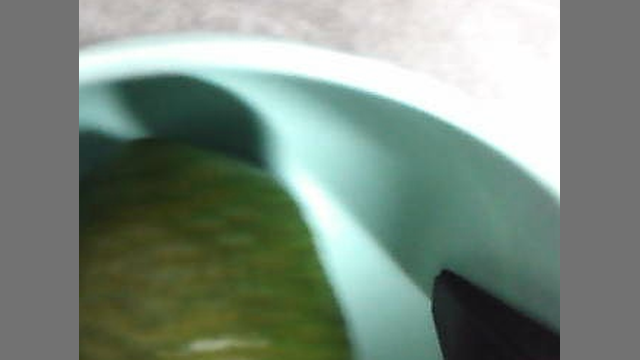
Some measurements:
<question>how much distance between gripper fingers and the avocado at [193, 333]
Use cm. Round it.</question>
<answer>Approximately 3 cm.</answer>
